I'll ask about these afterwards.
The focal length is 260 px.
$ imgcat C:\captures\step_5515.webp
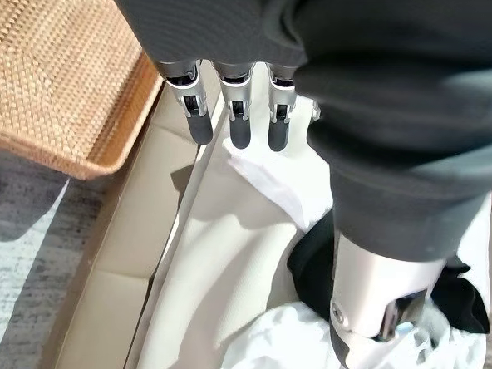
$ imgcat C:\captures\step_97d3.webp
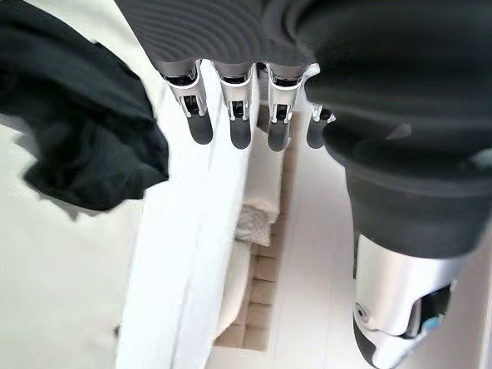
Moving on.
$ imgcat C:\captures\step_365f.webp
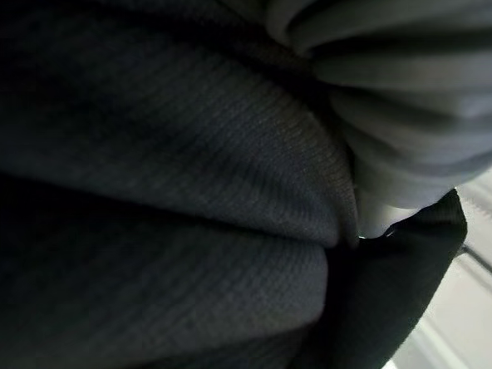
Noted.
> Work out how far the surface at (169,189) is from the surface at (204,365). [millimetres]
46 mm
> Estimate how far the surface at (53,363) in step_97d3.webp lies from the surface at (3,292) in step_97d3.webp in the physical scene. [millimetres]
174 mm
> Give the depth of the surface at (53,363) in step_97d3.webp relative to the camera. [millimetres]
409 mm
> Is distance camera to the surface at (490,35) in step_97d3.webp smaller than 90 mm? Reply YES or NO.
YES
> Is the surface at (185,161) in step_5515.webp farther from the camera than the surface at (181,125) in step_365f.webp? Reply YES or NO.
YES
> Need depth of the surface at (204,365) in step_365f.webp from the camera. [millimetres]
65 mm
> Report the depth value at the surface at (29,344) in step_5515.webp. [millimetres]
469 mm
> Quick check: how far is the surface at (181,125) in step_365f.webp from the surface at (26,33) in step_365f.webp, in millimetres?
33 mm
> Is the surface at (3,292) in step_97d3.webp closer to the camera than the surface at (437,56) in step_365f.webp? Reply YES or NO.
NO
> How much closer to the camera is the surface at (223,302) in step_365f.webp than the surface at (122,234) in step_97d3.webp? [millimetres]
461 mm
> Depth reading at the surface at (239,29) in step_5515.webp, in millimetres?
68 mm
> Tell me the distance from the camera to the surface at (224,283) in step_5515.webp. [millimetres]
331 mm
